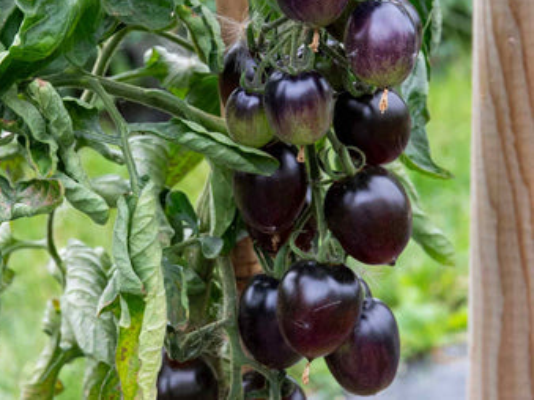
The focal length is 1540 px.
Distance of the green leaf at (211, 145) from the lens, in centimeters? Number only.
66.7

What's the depth to the spot at pixel (73, 300), in centimeters? Number only.
75.2

How much distance separates the camera from the spot at pixel (410, 37), in centimeters? Number only.
61.8

